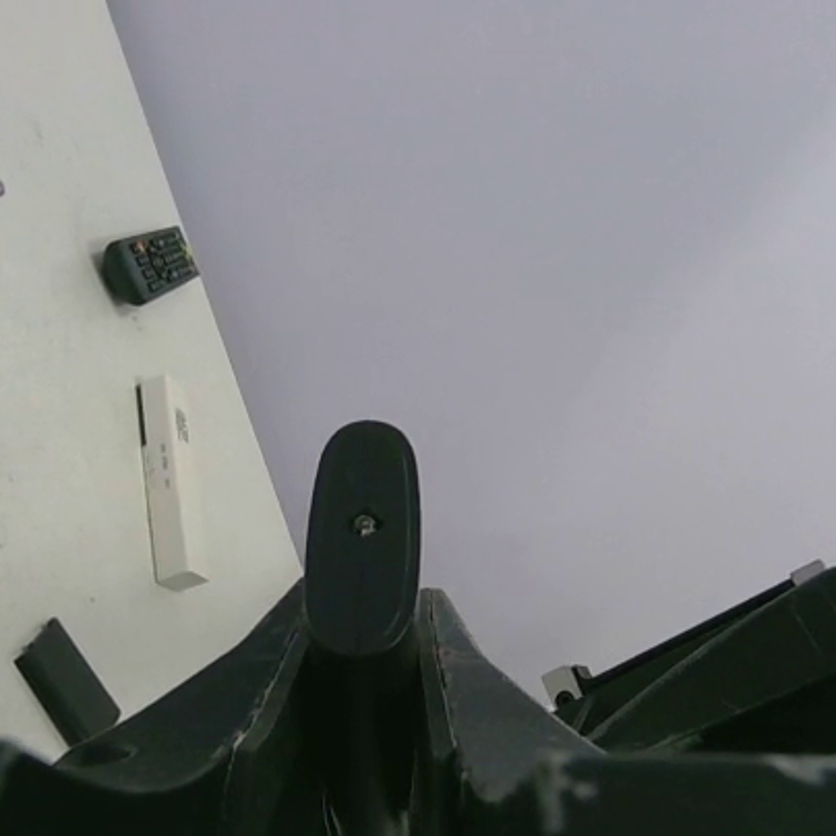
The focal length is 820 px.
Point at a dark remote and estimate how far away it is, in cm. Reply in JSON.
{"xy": [143, 267], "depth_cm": 59.3}
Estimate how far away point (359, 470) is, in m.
0.107
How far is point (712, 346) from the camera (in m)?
0.776
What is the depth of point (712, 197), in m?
0.754
